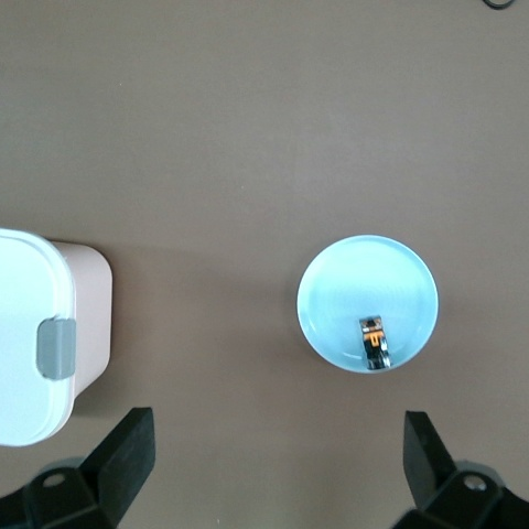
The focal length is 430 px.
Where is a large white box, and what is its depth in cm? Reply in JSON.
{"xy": [33, 294], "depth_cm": 43.9}
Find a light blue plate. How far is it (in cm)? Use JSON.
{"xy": [366, 276], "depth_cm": 57.1}
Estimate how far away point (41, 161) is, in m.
0.585
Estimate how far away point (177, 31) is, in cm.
55.2
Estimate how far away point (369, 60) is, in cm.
54.1
